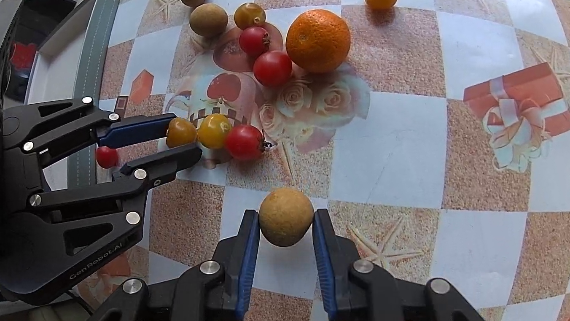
### Versus the longan located at (286, 217), is the red tomato located at (106, 157) further right or further left in the image?
Left.

### Against the longan located at (286, 217) as a reference, what is the depth of the red tomato located at (106, 157) relative to the camera? Answer farther or closer.
Farther.

### To get to the red tomato located at (106, 157), what vertical direction in the photo does the longan located at (286, 217) need to move in?
Up.

